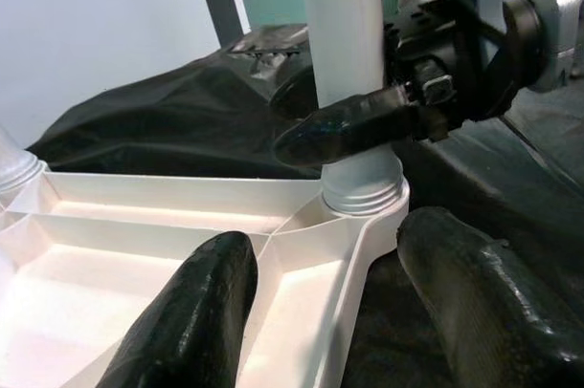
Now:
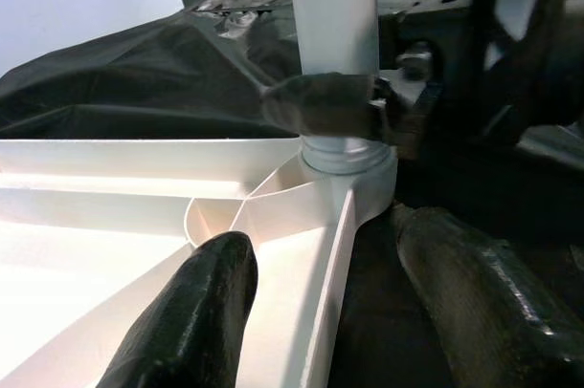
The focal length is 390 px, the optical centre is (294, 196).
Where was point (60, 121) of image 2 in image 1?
[113, 156]
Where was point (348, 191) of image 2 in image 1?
[363, 228]
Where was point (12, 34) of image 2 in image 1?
[75, 74]
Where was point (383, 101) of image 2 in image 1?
moved
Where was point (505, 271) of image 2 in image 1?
on the gripper
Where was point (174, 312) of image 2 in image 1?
on the gripper
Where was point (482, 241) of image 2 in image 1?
on the gripper
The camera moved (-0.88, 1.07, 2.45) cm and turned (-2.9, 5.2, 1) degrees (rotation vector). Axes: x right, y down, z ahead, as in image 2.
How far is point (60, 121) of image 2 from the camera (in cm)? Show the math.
Same point in image 1: (113, 156)
Lens distortion: small
With the camera's turn undone = (113, 156) rotated by (2.9, -5.2, -1) degrees = (66, 137)
Parallax in y = 137 - 121 = 16 px
Pixels from centre = 137 - 196 = -59 px
Depth = (focal length * move down - pixels from centre * move ahead) / parallax = (390 * 1.07 - (-59) * 2.45) / 16 = (417.3 - (-144.55)) / 16 = 561.85 / 16 = 35.1 cm
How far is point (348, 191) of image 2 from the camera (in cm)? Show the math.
Same point in image 1: (363, 228)
Lens distortion: small
With the camera's turn undone = (363, 228) rotated by (2.9, -5.2, -1) degrees = (327, 207)
Parallax in x = 327 - 348 = -21 px
Pixels from centre = 327 - 294 = 33 px
Depth = (focal length * move right - pixels from centre * move ahead) / parallax = (390 * (-0.88) - 33 * 2.45) / (-21) = (-343.2 - 80.85) / (-21) = -424.05 / (-21) = 20.2 cm
